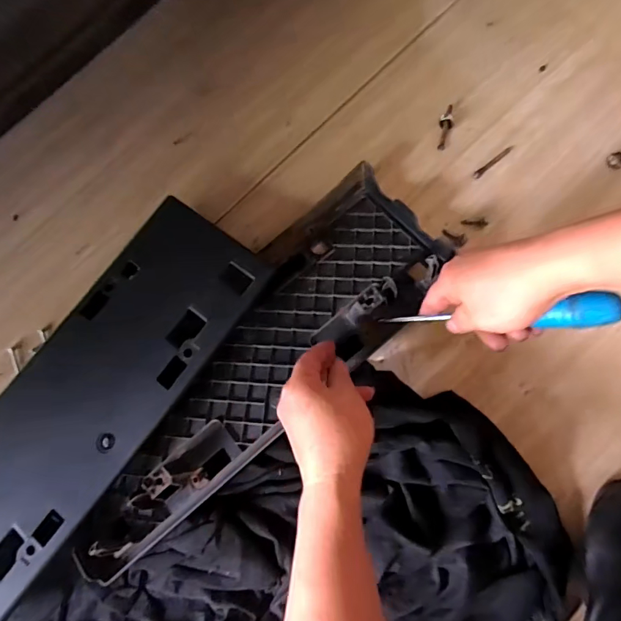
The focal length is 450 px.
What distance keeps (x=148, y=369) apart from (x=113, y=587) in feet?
0.707

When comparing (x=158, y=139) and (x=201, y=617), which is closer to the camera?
(x=201, y=617)

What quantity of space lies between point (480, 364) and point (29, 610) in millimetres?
520

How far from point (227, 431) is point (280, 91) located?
0.407 m

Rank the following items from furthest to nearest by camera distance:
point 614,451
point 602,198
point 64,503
point 602,198
point 614,451
point 64,503

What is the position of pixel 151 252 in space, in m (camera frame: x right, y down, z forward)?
(-0.164, -0.059, 0.462)

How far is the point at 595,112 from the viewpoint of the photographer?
52.5cm

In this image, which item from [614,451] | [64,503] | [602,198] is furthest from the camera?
[602,198]

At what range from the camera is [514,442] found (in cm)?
47.9

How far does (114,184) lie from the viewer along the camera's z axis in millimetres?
514

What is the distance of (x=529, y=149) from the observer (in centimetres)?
52.2

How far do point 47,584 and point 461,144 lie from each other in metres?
0.645

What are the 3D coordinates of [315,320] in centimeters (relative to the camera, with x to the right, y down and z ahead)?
(0.5, 1.1, 47.3)

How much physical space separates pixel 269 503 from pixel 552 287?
326 millimetres

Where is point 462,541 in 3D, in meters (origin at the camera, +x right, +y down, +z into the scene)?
(0.148, 0.225, 0.438)

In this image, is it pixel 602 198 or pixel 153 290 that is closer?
pixel 153 290

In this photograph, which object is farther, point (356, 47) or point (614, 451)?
point (356, 47)

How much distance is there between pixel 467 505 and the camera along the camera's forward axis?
17.72 inches

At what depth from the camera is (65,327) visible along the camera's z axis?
17.86 inches

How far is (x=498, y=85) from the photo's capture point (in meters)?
0.538

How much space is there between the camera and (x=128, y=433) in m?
0.418

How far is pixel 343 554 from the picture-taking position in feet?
0.976

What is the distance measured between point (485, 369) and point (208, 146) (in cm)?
40.6
